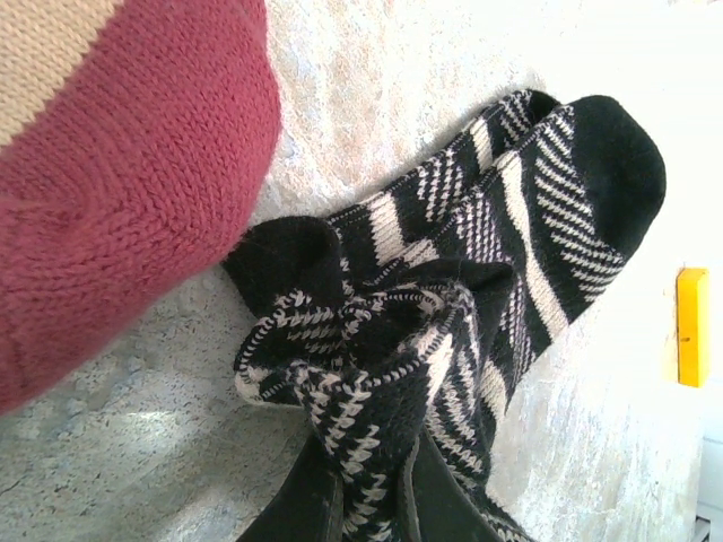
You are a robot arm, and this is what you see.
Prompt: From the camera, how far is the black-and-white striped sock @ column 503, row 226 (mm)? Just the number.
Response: 141

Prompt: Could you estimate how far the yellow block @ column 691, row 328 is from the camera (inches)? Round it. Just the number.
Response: 13

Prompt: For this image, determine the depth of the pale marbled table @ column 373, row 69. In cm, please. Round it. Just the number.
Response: 12

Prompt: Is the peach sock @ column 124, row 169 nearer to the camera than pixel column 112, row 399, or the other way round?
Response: peach sock @ column 124, row 169

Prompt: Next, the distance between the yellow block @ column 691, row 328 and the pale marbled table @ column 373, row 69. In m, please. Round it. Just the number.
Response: 0.35

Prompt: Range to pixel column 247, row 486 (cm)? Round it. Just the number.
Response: 10

